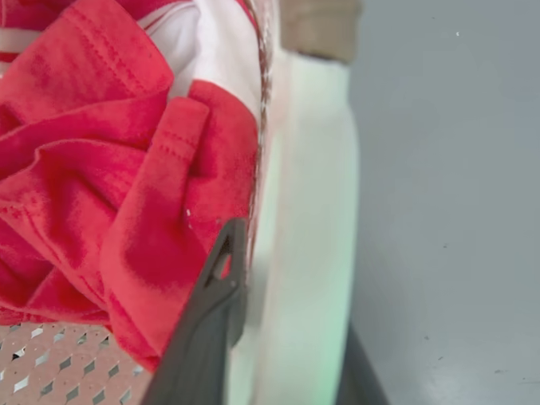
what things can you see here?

there's some red and white fabric, a pinkish surface with diamond-shaped holes, a pale upright object, dark gripper fingers and a plain grey surface.

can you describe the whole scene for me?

it's a close-up view with bunched red and white fabric on the left, over a pinkish surface with diamond-shaped holes. a blurry pale strip runs down the middle with dark gripper fingers near the bottom. the right side is mostly a plain grey surface with a few small specks.

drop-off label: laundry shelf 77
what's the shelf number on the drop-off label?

shelf 77

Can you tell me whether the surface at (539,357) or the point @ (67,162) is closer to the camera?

The point @ (67,162) is nearer the lens.

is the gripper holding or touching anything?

its dark fingers seem to be on either side of a pale, whitish-green edge or strip, though it's blurry so a firm grip isn't certain.

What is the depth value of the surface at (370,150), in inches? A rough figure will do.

The depth is 17 inches.

